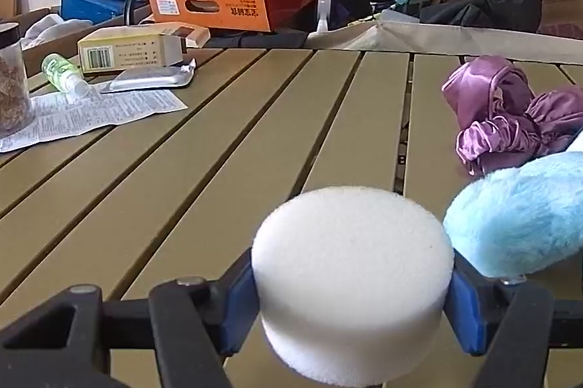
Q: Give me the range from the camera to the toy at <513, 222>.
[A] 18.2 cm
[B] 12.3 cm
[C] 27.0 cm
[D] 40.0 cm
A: A
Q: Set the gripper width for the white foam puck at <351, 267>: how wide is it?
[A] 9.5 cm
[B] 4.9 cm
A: B
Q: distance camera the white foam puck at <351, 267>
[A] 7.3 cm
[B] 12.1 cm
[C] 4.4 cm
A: B
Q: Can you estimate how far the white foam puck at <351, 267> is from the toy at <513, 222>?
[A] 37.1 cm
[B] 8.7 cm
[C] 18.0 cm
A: B
